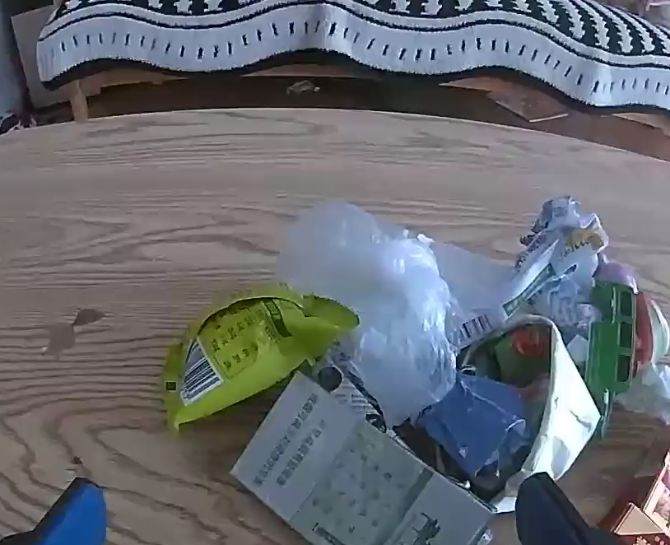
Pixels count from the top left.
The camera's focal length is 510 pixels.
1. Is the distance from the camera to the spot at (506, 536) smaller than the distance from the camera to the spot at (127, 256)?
Yep.
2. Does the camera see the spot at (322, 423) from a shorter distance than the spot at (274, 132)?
Yep.
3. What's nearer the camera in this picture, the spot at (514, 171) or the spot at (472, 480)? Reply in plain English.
The spot at (472, 480) is closer.
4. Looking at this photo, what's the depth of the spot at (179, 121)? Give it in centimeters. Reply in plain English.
I'd say 46.9 cm.
